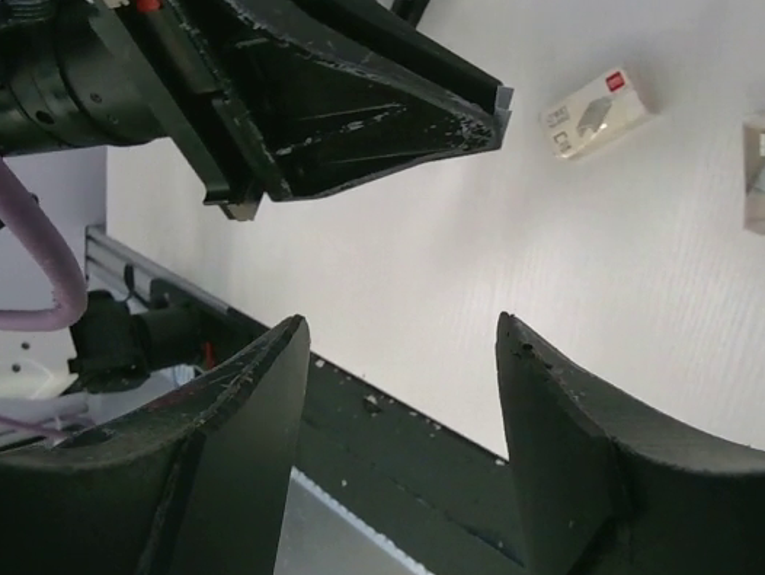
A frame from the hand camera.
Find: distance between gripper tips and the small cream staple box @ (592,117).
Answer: I'd put it at 20.4 cm.
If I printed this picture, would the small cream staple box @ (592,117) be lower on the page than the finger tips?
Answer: No.
